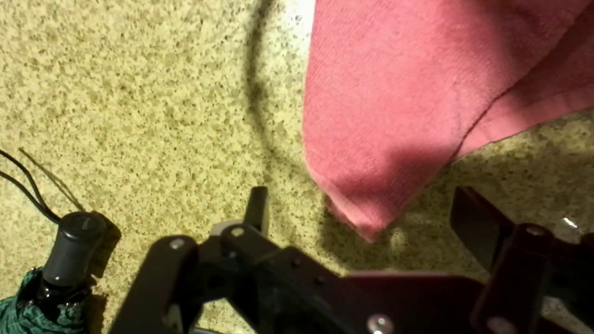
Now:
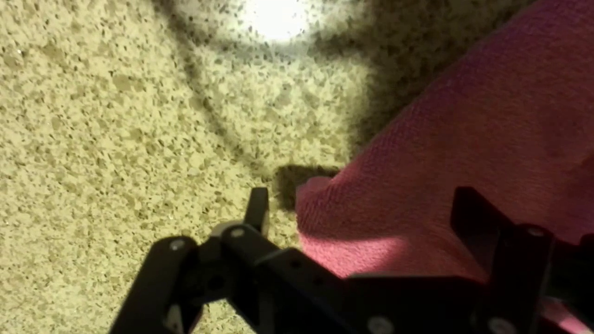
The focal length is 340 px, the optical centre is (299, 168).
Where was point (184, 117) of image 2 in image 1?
out of view
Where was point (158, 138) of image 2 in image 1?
out of view
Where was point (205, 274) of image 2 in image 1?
on the gripper
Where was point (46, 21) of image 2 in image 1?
out of view
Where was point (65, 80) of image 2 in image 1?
out of view
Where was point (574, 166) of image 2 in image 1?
out of view
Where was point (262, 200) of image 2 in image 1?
on the gripper
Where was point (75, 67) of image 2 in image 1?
out of view
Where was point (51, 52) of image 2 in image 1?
out of view
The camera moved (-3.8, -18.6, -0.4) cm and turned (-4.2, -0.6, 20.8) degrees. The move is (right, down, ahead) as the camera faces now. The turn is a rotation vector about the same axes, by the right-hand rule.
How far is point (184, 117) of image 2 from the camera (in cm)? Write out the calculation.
In image 1: out of view, so can't triangulate
Depth: about 18.9 cm
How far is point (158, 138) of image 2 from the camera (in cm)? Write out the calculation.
In image 1: out of view, so can't triangulate
Depth: about 19.6 cm
